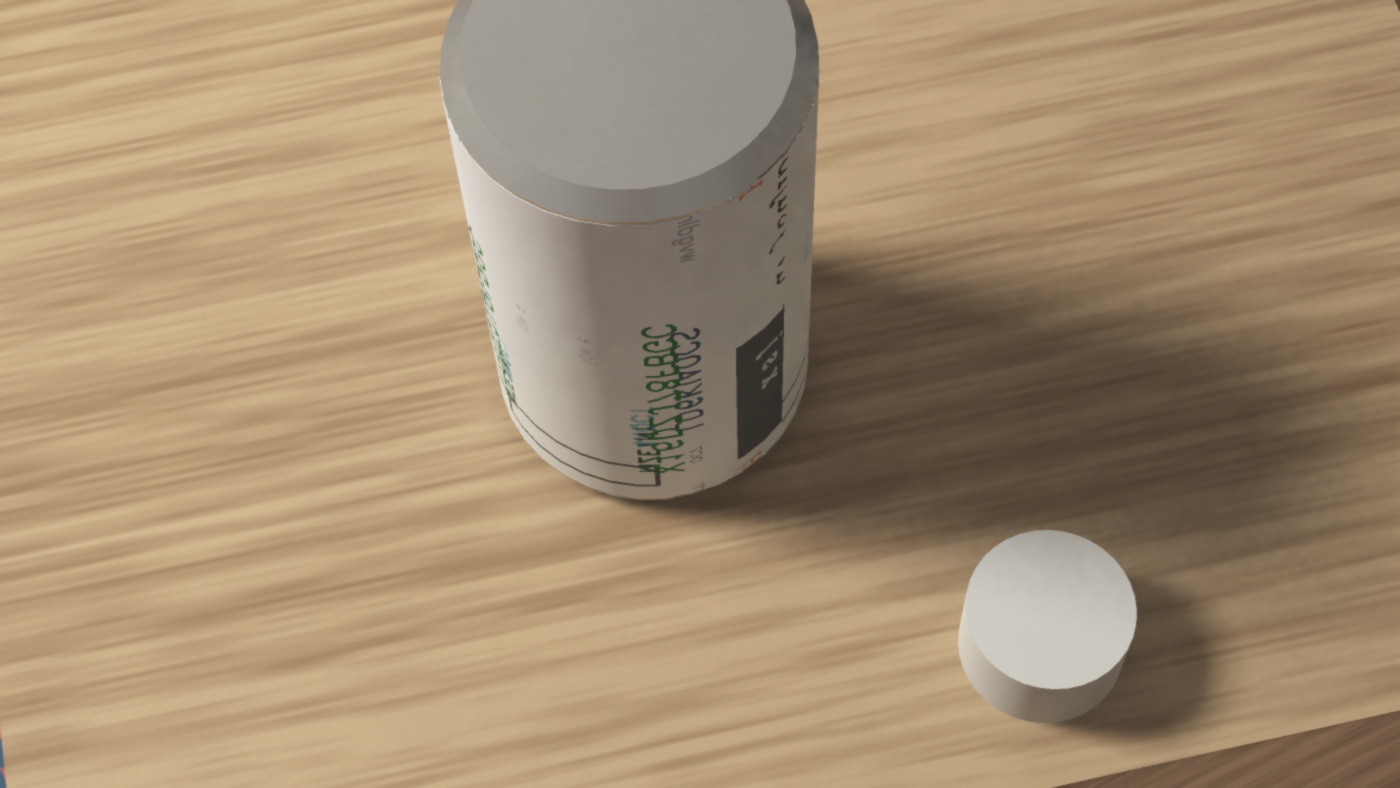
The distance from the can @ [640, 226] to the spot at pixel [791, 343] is 8.2 cm.
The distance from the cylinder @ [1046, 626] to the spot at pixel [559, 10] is 15.6 cm.
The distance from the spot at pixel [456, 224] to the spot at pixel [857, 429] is 10.2 cm.
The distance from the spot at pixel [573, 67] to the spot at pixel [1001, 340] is 14.9 cm.
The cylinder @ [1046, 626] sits 49.2 cm from the camera.
